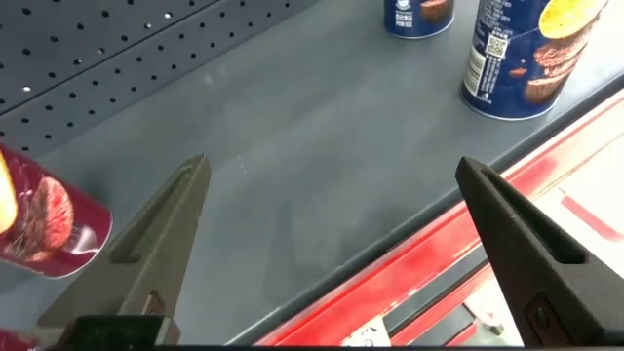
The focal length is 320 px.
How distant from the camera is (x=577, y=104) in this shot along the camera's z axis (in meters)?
0.21

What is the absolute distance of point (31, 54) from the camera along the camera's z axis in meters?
0.28

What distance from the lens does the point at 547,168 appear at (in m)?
0.21

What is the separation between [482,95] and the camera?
0.23 meters

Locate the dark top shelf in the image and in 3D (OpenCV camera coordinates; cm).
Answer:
[322, 127], at (0.8, -4.4, 25.9)

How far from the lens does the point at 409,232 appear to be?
192mm

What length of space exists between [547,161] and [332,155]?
14.2 cm

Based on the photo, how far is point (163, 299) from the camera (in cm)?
8.5

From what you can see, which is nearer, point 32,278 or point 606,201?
point 32,278

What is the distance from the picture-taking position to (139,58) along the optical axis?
33.2 cm

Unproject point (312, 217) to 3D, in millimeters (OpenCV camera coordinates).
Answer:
(0, 24, 212)

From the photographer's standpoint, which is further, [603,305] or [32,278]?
[32,278]

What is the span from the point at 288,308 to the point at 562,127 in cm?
21.0

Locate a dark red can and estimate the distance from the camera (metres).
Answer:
(40, 214), 0.202 metres

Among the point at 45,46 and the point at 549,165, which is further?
the point at 45,46

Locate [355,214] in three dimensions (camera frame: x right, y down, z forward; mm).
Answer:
(28, 21, 205)

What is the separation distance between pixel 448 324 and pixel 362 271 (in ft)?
2.81

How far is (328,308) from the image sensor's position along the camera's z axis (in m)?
0.18

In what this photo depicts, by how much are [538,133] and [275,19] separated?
29.5 cm
